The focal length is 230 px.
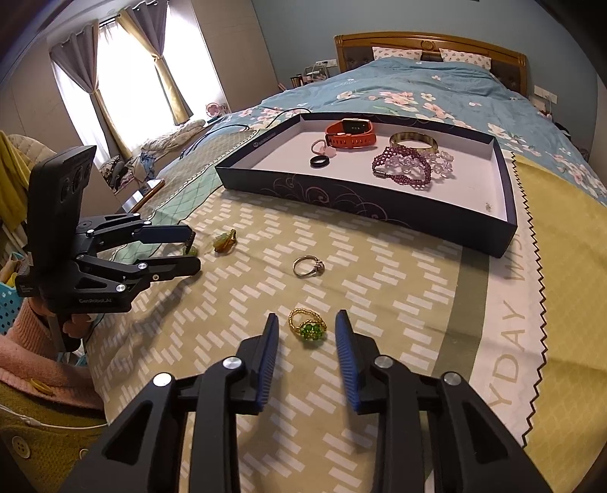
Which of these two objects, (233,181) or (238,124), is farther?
(238,124)

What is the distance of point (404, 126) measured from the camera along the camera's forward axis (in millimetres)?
253

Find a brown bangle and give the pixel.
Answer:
[412,141]

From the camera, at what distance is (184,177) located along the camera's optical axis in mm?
343

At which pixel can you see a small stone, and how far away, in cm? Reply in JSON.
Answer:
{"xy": [308, 266], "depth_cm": 16.2}

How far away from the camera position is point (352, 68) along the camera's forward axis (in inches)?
64.41

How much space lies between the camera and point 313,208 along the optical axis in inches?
7.97

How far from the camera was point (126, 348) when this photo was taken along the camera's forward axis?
0.146 m

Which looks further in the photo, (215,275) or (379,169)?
(379,169)

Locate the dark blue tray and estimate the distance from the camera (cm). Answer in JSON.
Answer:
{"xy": [379, 197], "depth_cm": 15.6}

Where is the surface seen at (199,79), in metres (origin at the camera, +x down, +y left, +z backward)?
(-1.956, 1.128, -1.723)

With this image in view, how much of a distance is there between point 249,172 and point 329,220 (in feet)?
0.326

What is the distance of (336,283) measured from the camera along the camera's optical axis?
147 mm

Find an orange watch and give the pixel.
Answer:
(351, 133)

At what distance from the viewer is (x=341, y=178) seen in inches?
8.76

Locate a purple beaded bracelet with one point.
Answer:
(402,167)

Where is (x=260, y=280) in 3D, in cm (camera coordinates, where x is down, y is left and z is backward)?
(1.3, 3.1, -16.3)

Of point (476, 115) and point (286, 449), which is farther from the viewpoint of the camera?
point (476, 115)

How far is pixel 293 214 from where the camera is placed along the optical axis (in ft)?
0.668

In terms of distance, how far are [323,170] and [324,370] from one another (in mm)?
203

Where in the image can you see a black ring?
[321, 161]

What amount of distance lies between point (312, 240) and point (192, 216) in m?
0.158
